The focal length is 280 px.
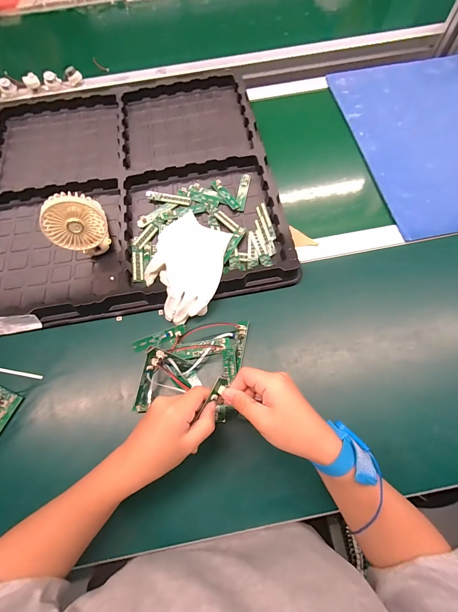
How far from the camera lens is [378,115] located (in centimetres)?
60.7

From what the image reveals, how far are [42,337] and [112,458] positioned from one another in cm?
24.5

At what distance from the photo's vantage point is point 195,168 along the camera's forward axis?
542 millimetres

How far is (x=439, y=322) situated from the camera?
17.15 inches

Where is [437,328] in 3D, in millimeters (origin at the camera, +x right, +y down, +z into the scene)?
(319, 35, 431)

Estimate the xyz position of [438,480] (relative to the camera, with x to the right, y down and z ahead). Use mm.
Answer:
(262, 218, 352)

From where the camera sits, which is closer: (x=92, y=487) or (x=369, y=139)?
(x=92, y=487)

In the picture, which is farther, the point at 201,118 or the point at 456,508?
the point at 456,508

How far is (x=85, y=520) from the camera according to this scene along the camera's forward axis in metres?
0.277

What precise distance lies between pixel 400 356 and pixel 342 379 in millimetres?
94

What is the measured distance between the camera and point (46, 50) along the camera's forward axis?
3.708ft

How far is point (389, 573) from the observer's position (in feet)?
0.894

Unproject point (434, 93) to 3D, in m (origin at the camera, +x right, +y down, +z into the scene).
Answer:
(0.448, -0.463, 0.613)

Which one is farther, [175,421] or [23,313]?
[23,313]

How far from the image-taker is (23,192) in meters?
0.525

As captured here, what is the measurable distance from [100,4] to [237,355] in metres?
1.262

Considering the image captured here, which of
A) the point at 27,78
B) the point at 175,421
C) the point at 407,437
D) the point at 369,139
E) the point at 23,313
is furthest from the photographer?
the point at 27,78

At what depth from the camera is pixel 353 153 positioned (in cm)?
58.9

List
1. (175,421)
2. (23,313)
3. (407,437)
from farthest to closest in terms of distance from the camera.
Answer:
(23,313), (407,437), (175,421)

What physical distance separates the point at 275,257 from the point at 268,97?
0.452 metres

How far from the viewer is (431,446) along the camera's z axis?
0.372m

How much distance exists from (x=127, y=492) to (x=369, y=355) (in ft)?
1.154

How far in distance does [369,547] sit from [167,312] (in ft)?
1.237
